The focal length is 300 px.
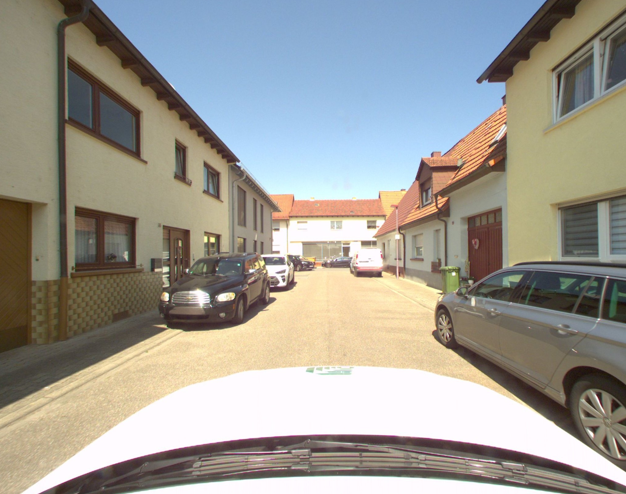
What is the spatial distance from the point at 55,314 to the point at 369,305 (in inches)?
278

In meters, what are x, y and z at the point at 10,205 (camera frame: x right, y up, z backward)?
(-5.02, 0.68, -5.21)

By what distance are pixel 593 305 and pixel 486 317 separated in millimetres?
1309

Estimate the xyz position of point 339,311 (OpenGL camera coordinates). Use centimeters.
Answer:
(72, -168, -773)

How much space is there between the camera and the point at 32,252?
216 inches

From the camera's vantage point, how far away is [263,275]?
9.04 metres

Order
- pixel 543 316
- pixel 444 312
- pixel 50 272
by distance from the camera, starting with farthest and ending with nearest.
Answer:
pixel 50 272 > pixel 444 312 > pixel 543 316

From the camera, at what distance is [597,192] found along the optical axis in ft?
16.8

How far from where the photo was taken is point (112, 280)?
7.04 m

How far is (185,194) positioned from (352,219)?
2927 cm

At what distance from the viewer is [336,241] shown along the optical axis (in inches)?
1512

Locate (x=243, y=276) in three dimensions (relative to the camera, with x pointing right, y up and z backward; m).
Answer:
(-1.72, -0.73, -7.48)

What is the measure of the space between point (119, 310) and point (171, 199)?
3.86 metres

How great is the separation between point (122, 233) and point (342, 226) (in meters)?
31.8

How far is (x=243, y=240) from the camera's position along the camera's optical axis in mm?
18331

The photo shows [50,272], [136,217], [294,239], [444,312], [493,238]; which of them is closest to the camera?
[444,312]

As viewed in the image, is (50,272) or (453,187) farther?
(453,187)

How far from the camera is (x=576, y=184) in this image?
5532mm

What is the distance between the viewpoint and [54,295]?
558 cm

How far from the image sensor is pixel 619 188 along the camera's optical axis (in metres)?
4.73

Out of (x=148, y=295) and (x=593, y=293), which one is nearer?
(x=593, y=293)

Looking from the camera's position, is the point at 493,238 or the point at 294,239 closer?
the point at 493,238

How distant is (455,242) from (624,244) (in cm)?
610
